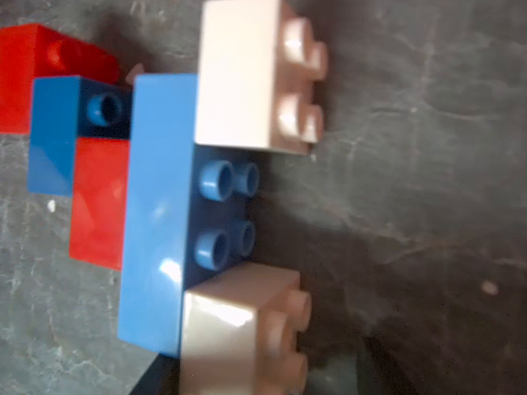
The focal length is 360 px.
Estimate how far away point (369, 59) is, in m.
0.100
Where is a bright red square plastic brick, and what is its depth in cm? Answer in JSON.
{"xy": [95, 233], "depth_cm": 10.2}
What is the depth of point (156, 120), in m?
0.089
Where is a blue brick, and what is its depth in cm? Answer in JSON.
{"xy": [175, 222], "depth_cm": 8.6}
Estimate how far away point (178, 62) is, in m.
0.124
